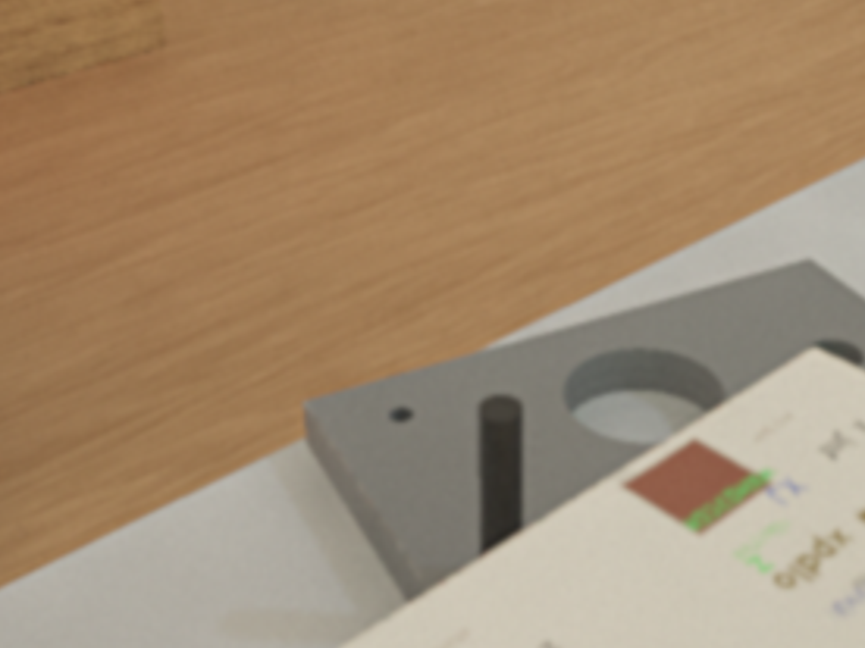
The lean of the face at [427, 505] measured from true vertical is 90°.
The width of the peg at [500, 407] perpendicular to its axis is 6 millimeters.
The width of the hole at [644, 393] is 29 millimeters.
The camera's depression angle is 33°.
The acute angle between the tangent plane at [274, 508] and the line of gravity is 90°.
